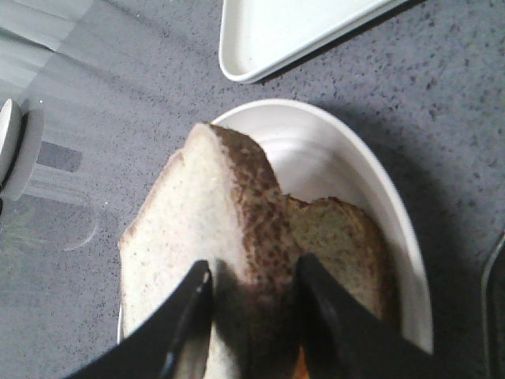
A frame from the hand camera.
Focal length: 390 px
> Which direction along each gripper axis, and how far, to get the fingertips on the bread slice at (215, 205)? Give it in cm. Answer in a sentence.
Relative to the jaws and in their own frame, the bread slice at (215, 205) is 1.3 cm left, 2.5 cm up and 0.3 cm forward.
